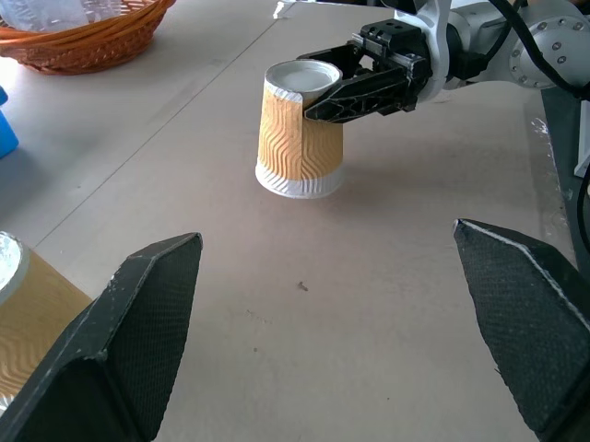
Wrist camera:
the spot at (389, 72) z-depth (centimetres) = 25.1
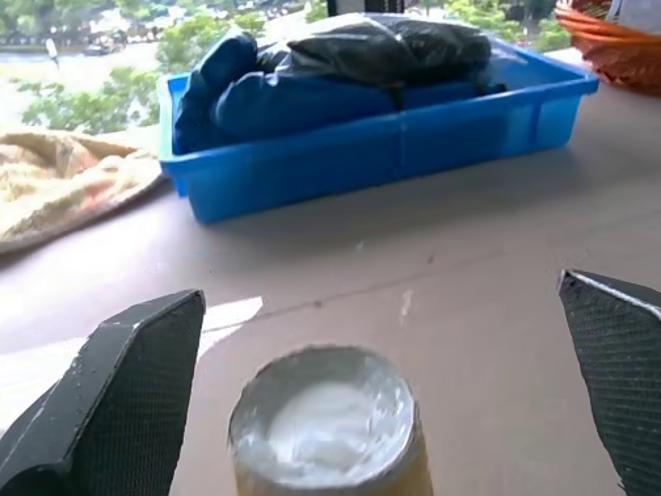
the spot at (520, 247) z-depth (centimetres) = 32.9
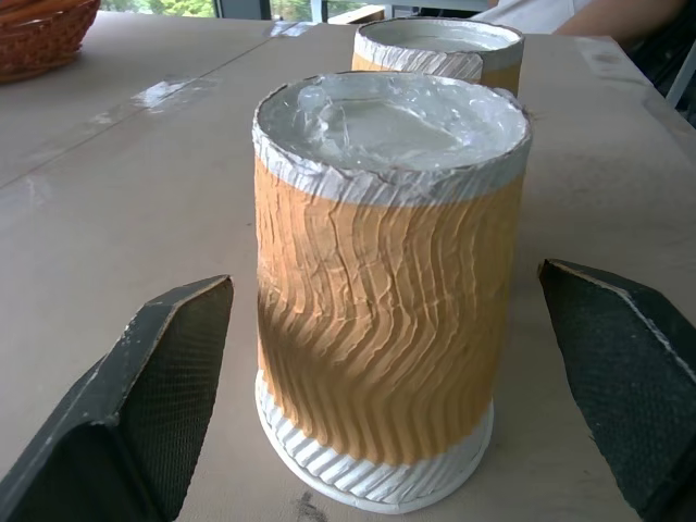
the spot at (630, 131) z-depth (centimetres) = 28.9
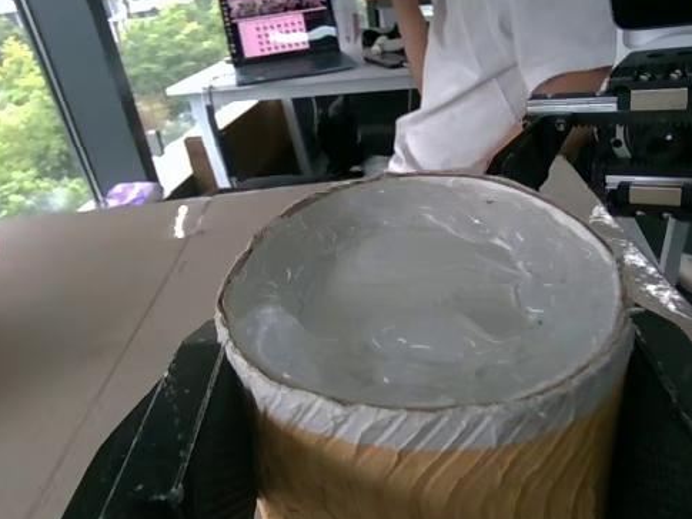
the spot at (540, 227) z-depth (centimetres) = 9.0
